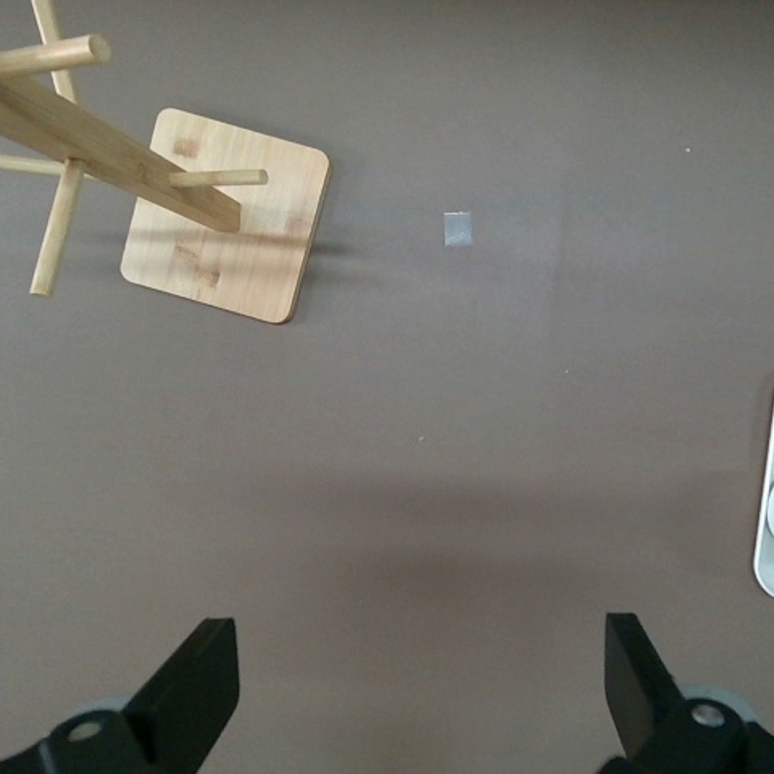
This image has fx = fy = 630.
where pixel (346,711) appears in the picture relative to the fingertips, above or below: below
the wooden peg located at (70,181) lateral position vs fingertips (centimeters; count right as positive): -20.9
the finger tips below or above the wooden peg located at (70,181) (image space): below
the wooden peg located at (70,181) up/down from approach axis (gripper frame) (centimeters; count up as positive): 16.4
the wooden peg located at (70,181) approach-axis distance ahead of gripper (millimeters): 195
